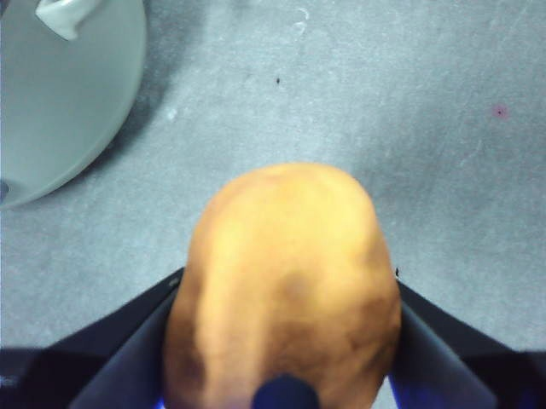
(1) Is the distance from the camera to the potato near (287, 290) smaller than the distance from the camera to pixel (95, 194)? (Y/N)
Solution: Y
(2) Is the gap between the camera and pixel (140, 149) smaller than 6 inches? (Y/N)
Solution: N
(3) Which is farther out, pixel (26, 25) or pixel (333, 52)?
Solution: Pixel (333, 52)
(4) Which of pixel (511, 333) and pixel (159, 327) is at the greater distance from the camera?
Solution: Pixel (511, 333)
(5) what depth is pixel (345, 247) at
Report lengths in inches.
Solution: 3.3 inches
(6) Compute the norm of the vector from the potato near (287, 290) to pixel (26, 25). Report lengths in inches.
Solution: 7.7 inches
